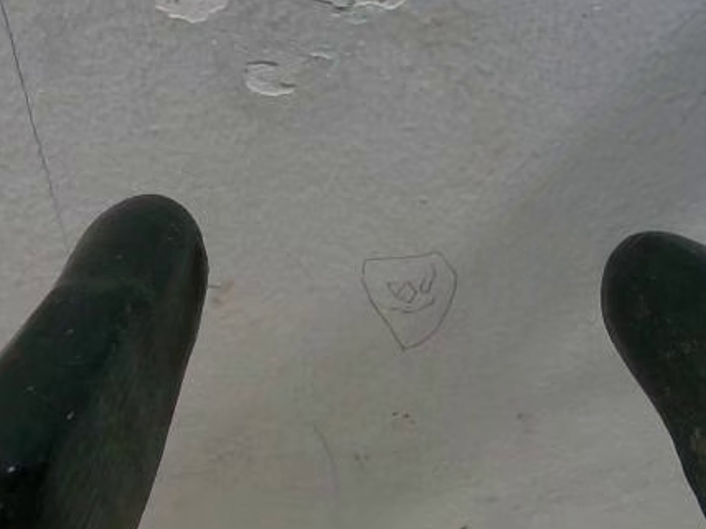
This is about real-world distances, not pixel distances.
how far is it the spot at pixel [162, 289] to the spot at pixel [47, 210]
approximately 11.1 cm
How far away does the spot at pixel [589, 107] sit from the point where this was shot?
approximately 16.0 cm
Give me the depth of the spot at pixel [83, 132].
approximately 16.1 cm
When you look at this picture and think about how far things are from the camera, which would you say is nearer, the spot at pixel [162, 289] or the spot at pixel [164, 101]?
the spot at pixel [162, 289]
